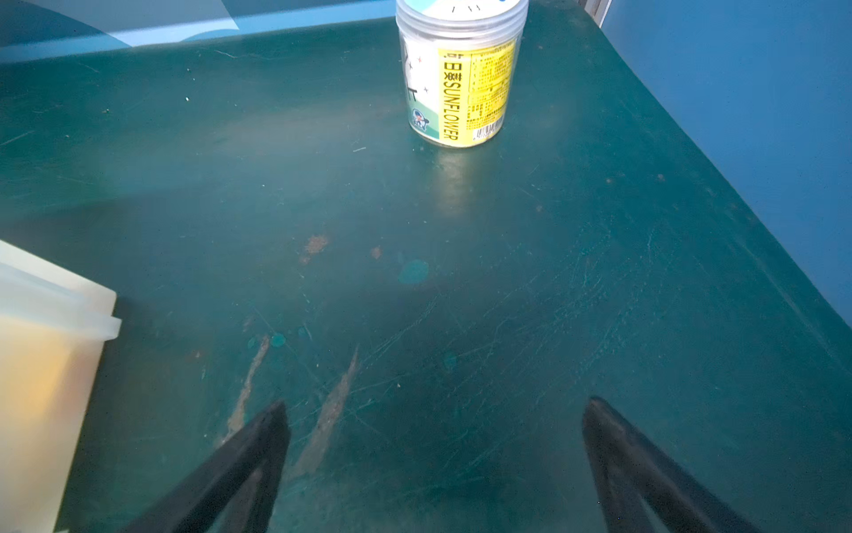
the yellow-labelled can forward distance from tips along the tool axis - 16.2 centimetres
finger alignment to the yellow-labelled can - right 2.5 centimetres / up 8.9 centimetres
